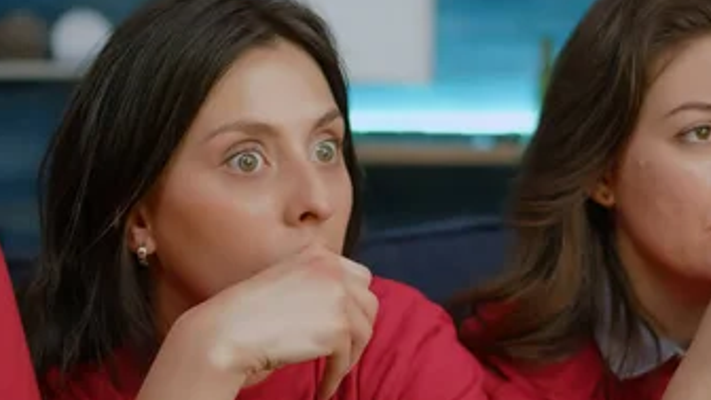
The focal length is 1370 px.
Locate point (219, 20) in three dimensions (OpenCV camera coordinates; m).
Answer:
(-0.13, -0.17, 1.30)

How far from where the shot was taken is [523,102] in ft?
17.3

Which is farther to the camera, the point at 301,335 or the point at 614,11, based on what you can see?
the point at 614,11

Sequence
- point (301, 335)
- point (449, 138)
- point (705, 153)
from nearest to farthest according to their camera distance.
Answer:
point (301, 335) → point (705, 153) → point (449, 138)

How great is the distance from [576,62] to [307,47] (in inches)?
13.8

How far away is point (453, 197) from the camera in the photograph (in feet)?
16.4

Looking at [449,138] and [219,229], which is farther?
[449,138]

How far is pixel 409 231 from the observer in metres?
1.75

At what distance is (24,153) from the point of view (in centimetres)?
538

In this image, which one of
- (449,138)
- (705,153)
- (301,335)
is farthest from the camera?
(449,138)

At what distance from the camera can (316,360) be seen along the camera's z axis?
1.32 meters

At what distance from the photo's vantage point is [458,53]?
17.1 ft

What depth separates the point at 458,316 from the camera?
1.64 m

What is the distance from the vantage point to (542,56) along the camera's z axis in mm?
5028

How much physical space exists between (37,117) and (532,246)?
4065 mm

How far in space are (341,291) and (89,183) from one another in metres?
0.31

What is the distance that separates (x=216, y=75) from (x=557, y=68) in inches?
18.8

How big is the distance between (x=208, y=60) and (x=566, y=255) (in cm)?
49

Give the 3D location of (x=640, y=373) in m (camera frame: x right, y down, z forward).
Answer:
(0.31, 0.19, 1.46)

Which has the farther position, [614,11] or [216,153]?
[614,11]

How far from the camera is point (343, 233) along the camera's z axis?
4.37 feet

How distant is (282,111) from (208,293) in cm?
19

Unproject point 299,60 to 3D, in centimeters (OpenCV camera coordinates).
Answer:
(-5, -13, 132)
